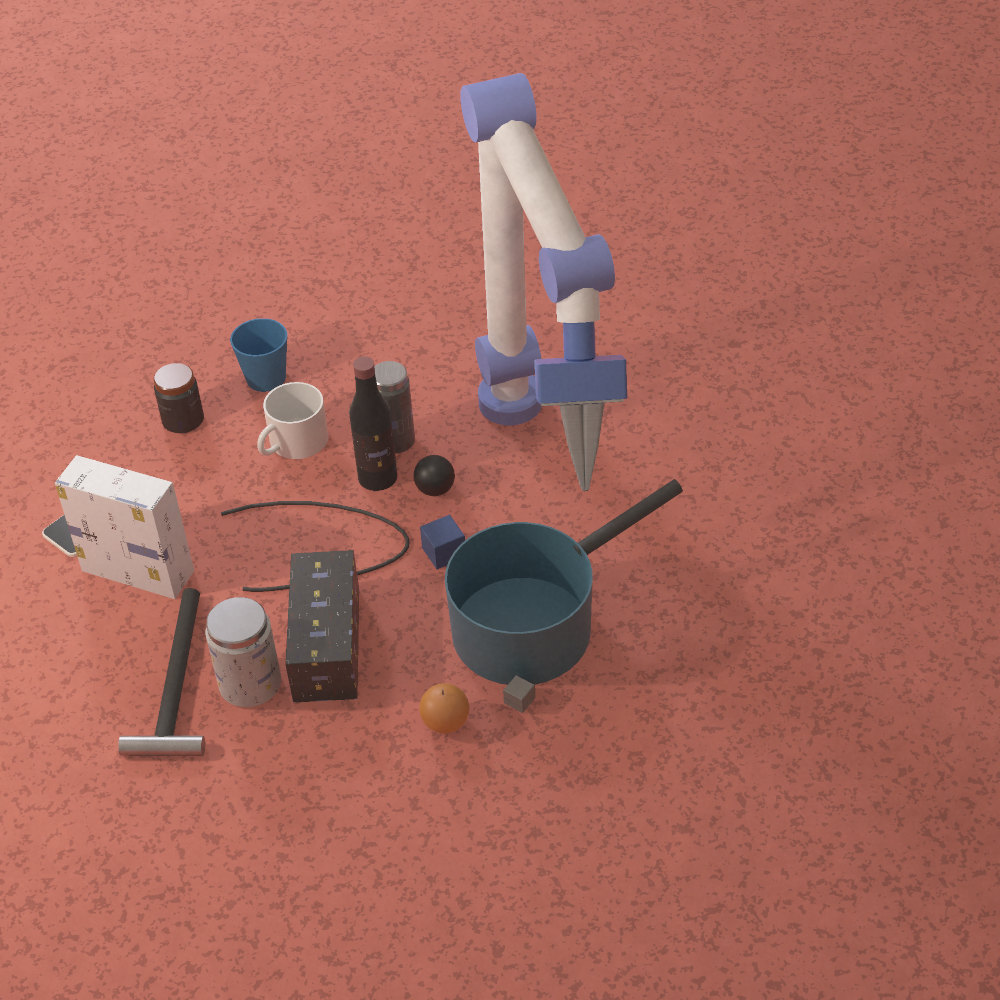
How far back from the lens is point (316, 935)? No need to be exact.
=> 2.2 metres
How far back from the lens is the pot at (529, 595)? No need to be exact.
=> 2.6 metres
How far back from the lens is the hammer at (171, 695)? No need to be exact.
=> 2.5 metres
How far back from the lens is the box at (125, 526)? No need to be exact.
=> 2.5 metres
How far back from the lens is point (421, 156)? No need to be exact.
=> 3.3 metres
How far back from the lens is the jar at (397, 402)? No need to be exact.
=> 2.7 metres
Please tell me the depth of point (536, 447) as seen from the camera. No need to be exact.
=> 2.8 metres
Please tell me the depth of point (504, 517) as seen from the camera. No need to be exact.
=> 2.7 metres
